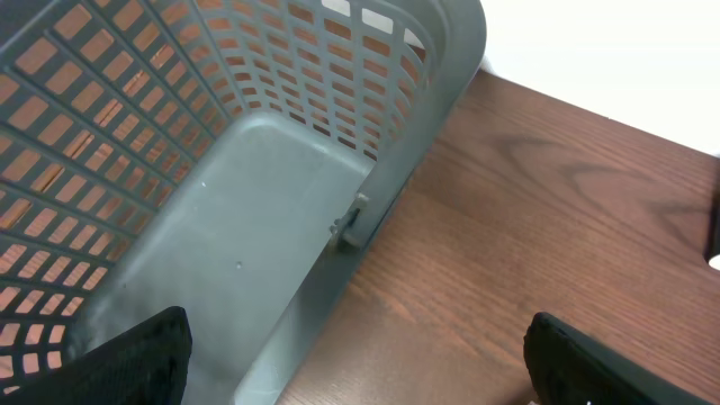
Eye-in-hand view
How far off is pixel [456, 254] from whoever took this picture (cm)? 43.2 centimetres or so.
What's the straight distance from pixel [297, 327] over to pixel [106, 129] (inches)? About 11.4 inches apart.
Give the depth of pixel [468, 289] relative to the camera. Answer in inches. Roughly 16.4 inches.
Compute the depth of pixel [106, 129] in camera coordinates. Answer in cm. Somewhere near 32.4 centimetres.
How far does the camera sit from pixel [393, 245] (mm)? 440 millimetres, roughly.
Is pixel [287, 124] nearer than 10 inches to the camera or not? no
